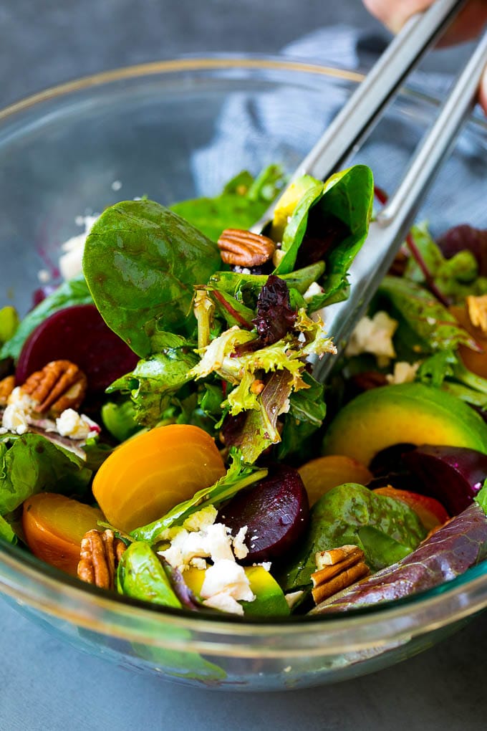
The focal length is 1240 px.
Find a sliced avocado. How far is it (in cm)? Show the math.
Position in the image: (258, 587)
Edge pixels: (183, 574), (287, 602)
Span in the image = √((287 − 183)² + (602 − 574)²) = 108 px
Actual span ≈ 3.7 cm
Distance from the camera = focal length × actual span / span in the image = 1240 × 3.7 / 108 = 42.5 cm
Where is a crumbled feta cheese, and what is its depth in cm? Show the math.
Position in the image: (75, 249)
Edge pixels: (64, 279), (87, 216)
Span in the image = √((87 − 64)² + (279 − 216)²) = 67 px
Actual span ≈ 3.1 cm
Distance from the camera = focal length × actual span / span in the image = 1240 × 3.1 / 67 = 57.4 cm
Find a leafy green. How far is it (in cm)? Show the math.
Position in the image: (146, 270)
Edge pixels: (143, 200), (150, 354)
Span in the image = √((150 − 143)² + (354 − 200)²) = 154 px
Actual span ≈ 5.7 cm
Distance from the camera = focal length × actual span / span in the image = 1240 × 5.7 / 154 = 45.9 cm
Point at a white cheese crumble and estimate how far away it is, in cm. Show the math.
Position in the image: (215, 550)
Edge pixels: (185, 519), (242, 613)
Span in the image = √((242 − 185)² + (613 − 519)²) = 110 px
Actual span ≈ 3.8 cm
Distance from the camera = focal length × actual span / span in the image = 1240 × 3.8 / 110 = 42.8 cm
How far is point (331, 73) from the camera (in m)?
0.655
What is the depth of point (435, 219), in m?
0.667
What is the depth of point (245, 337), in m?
0.444
